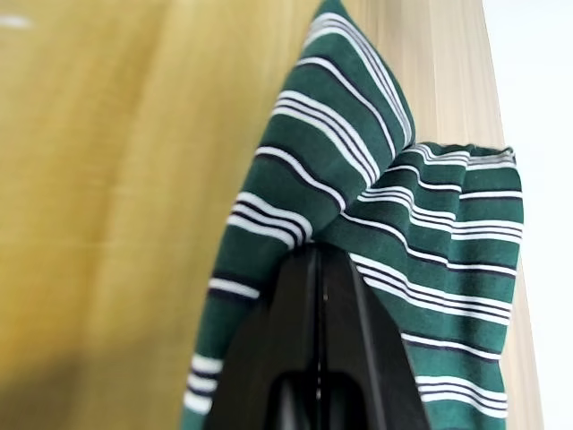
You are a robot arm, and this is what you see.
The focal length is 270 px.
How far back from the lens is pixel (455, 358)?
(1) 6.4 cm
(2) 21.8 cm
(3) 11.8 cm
3
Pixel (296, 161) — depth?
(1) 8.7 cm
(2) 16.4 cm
1
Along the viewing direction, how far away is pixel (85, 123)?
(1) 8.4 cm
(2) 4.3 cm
1
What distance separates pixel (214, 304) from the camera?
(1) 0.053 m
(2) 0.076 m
2
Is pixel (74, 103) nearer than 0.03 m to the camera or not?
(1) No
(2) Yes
1
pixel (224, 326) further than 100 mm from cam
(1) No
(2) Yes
1
